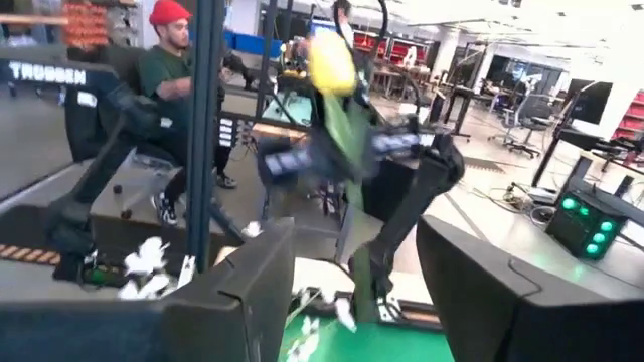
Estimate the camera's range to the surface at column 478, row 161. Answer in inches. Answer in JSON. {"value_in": 197.8}
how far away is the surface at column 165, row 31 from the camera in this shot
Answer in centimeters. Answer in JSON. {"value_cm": 196.6}
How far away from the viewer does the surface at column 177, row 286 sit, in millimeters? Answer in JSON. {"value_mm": 623}
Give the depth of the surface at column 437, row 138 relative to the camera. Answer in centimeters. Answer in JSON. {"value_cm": 59.8}
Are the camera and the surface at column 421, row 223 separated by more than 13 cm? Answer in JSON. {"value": false}
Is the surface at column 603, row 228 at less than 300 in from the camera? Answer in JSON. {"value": true}
